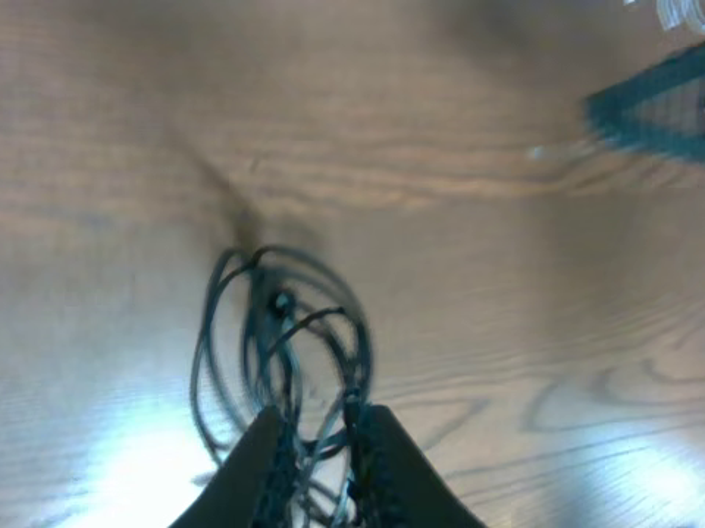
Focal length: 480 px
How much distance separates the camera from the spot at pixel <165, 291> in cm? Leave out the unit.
32.6
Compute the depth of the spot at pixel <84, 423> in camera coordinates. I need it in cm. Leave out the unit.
30.4
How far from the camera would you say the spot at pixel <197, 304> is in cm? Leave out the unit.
33.5
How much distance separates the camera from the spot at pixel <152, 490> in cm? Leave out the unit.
32.0
